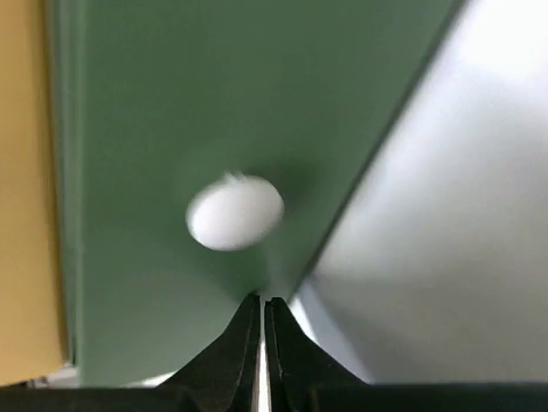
Which lies at the greater depth: pixel <242, 270> or pixel <290, 80>?
=> Pixel <242, 270>.
What is the true 3D distance from pixel <146, 322> to pixel <290, 80>?
=> 8.4 cm.
What distance is pixel <116, 310> from the camera at?
=> 12.2 cm.
Which is nearer in depth, pixel <98, 74> or pixel <146, 322>?
=> Pixel <98, 74>.
How far is pixel <160, 343> beyond pixel <464, 203> as seen from the camera?
=> 4.9 cm.
